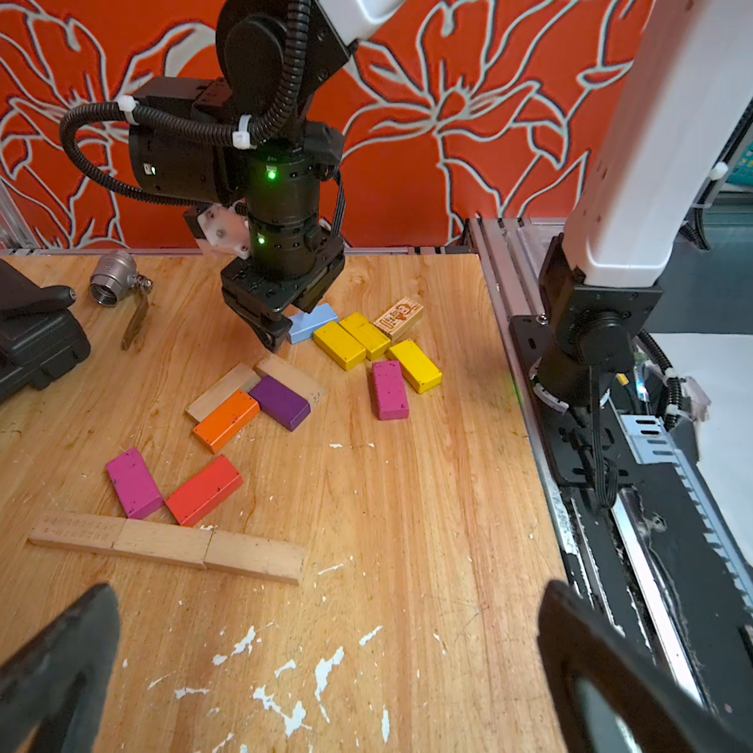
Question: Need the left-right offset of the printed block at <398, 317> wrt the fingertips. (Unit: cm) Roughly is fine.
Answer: 8 cm to the right

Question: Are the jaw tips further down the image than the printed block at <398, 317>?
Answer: yes

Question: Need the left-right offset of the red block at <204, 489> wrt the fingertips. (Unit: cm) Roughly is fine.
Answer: 11 cm to the left

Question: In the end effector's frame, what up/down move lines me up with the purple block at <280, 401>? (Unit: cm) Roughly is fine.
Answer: 13 cm down

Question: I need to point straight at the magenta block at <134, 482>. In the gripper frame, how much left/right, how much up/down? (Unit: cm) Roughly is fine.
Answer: 17 cm to the left and 17 cm down

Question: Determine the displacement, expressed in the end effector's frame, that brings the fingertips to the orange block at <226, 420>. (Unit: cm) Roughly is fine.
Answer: 10 cm to the left, 15 cm down and 28 cm forward

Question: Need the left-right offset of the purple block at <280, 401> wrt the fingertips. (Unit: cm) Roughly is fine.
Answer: 5 cm to the left

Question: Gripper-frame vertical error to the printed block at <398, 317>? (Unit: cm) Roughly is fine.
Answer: 9 cm down

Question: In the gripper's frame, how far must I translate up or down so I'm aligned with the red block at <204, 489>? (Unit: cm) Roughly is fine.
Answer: 17 cm down

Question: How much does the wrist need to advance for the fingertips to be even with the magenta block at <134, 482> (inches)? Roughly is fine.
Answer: 9 in

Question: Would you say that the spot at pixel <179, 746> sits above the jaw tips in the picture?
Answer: no

